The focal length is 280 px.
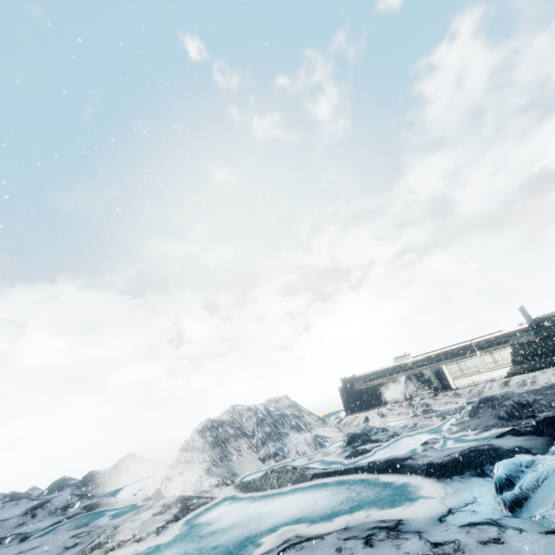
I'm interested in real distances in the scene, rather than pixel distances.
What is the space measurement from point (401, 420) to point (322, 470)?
51.6 ft

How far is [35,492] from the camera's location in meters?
63.9

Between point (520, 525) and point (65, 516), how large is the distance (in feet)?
121

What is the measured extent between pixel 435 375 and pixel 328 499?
85.5 ft

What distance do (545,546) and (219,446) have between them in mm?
26094

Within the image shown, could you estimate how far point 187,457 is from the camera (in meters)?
24.8

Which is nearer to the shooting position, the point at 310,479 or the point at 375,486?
the point at 375,486

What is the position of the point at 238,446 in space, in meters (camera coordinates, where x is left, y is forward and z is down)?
(4.01, 28.20, 17.14)

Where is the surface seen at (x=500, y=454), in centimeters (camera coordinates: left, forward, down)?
(-905, 1125, 719)

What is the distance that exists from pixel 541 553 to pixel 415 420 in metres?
23.2

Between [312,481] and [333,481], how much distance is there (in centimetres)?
143

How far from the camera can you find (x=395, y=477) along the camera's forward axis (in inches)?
539

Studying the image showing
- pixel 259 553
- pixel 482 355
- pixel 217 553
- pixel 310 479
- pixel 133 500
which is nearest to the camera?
pixel 259 553

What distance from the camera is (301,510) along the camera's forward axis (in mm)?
13641

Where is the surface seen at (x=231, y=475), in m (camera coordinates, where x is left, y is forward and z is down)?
(3.81, 23.25, 16.60)

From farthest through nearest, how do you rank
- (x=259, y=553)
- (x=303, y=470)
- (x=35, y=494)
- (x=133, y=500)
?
(x=35, y=494) → (x=133, y=500) → (x=303, y=470) → (x=259, y=553)

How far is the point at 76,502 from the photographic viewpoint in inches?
1168

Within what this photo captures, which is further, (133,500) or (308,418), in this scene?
(308,418)

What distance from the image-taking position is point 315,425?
114 feet

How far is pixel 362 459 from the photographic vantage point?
62.2 ft

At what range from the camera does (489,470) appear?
1072 centimetres

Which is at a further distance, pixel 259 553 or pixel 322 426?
pixel 322 426

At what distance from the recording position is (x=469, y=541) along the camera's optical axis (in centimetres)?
682
